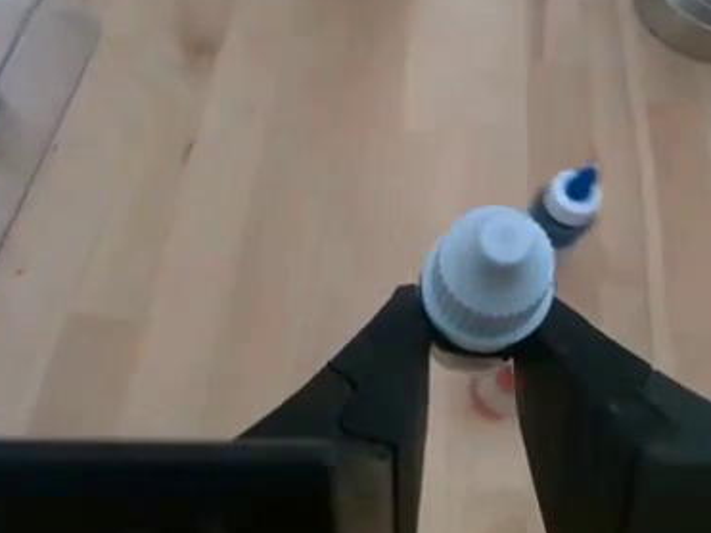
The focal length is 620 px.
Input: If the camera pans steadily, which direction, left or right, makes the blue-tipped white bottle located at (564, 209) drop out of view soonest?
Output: Left
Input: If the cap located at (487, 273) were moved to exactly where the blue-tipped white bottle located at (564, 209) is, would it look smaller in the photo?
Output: Yes
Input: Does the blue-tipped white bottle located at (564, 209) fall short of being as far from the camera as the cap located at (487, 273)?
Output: No
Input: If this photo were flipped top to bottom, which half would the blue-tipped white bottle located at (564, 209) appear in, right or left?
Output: Right
